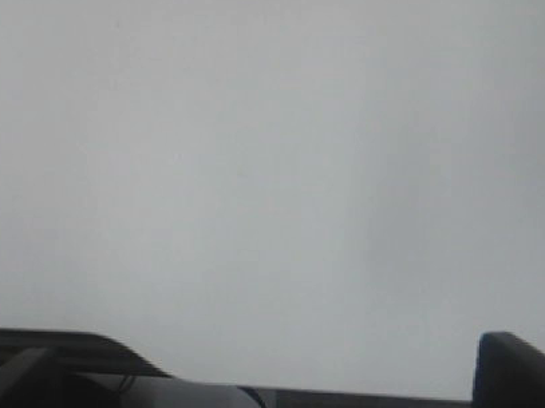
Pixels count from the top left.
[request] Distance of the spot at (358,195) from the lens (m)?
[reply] I'd say 0.335 m.
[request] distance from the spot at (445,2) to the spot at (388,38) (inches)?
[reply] Straight line: 1.2 in.
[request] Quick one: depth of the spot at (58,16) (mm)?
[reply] Approximately 339 mm.
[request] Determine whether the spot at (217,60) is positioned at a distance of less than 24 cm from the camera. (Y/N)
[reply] N
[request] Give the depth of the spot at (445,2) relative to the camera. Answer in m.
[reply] Roughly 0.327 m.
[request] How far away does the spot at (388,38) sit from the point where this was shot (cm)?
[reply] It's 33.0 cm away.
